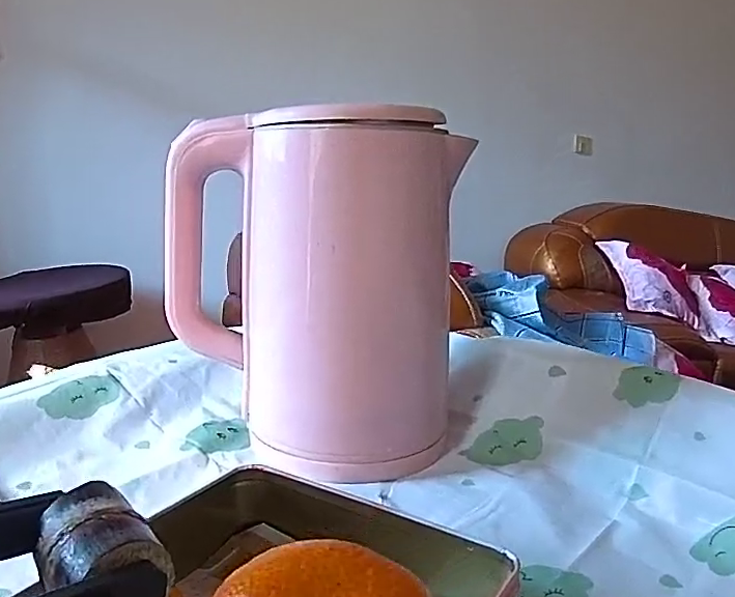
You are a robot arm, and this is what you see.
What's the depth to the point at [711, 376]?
Approximately 2.10 metres
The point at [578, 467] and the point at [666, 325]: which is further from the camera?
The point at [666, 325]
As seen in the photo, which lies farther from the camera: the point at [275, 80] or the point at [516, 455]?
The point at [275, 80]
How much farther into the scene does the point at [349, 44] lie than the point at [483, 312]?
Approximately 0.98 metres
